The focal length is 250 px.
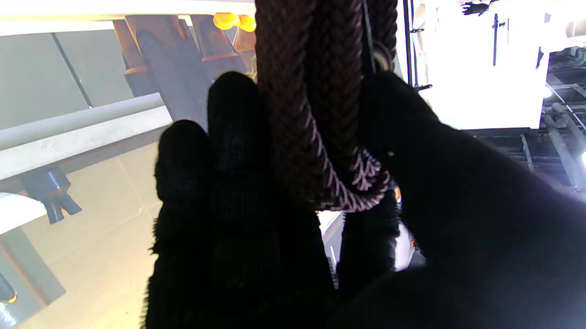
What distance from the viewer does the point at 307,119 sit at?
0.081 m

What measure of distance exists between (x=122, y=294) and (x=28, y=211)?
0.478ft

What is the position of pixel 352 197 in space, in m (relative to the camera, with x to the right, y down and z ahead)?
(0.022, 0.012, 0.093)

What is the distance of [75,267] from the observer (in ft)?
0.918

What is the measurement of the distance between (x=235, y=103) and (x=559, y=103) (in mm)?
5758

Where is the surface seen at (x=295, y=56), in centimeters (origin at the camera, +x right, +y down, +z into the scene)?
(0.1, -3.4, 7.8)

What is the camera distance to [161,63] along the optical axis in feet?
1.157

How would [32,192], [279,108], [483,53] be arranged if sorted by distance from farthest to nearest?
[483,53], [32,192], [279,108]

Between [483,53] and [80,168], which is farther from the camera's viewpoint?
[483,53]

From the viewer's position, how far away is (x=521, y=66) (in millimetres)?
2589

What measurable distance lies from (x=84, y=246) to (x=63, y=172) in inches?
3.47

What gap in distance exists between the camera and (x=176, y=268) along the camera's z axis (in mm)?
86

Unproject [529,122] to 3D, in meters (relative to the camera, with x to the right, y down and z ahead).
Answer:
(3.074, -0.544, 3.195)

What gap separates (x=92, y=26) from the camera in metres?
0.295

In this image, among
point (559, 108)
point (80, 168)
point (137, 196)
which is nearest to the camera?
point (80, 168)

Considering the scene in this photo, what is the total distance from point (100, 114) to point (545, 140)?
5.184 metres

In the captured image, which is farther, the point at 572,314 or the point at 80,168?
the point at 80,168

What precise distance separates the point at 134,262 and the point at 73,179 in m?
0.128

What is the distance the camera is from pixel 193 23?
1.281ft

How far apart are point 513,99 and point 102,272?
4004mm

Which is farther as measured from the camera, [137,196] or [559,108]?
[559,108]

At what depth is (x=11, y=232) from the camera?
243 millimetres

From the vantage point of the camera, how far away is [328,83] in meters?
0.083
